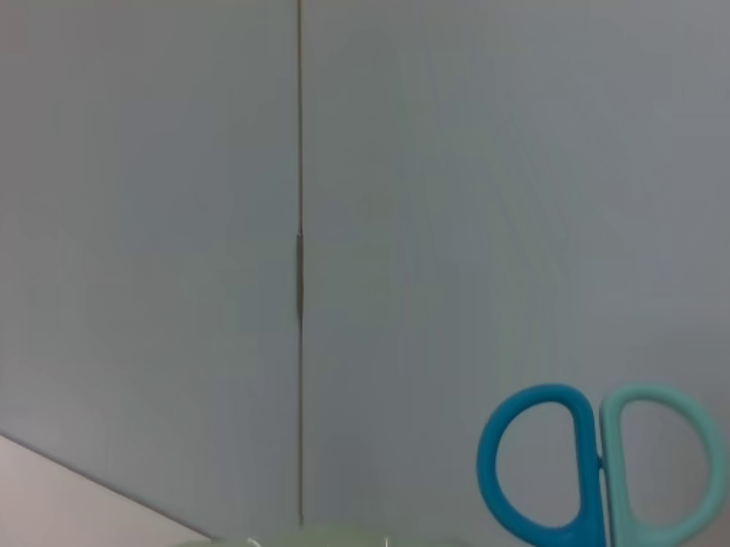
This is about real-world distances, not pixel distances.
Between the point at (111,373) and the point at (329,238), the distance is 246 mm.
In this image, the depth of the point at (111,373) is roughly 632 mm.
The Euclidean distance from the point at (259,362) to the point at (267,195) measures 101 mm.
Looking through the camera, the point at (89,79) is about 598 mm away.
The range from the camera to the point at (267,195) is 496 mm.
